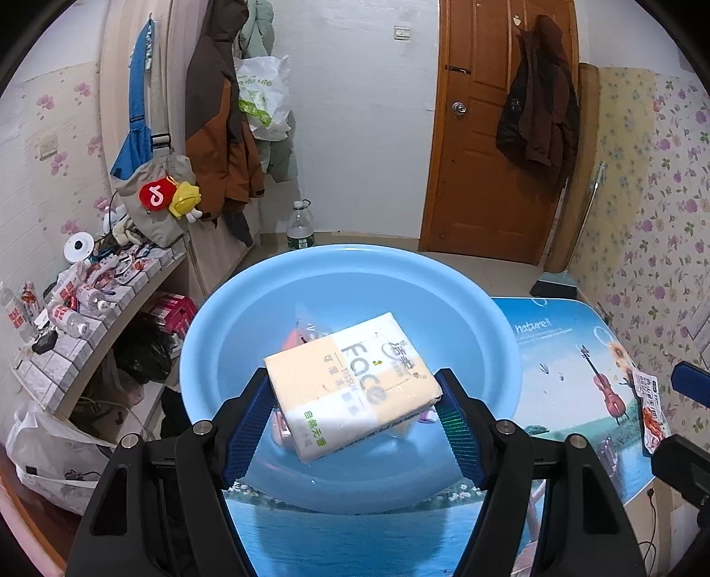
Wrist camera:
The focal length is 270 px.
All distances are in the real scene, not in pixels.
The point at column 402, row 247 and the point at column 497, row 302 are 51.8 inches apart.
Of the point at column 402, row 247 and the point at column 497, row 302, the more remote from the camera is the point at column 402, row 247.
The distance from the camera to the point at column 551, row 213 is 54.8 inches.
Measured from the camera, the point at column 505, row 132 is 43.3 inches away.
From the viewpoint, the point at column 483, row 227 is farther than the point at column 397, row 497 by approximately 56.4 inches.
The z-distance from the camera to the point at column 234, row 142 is 30.1 inches.
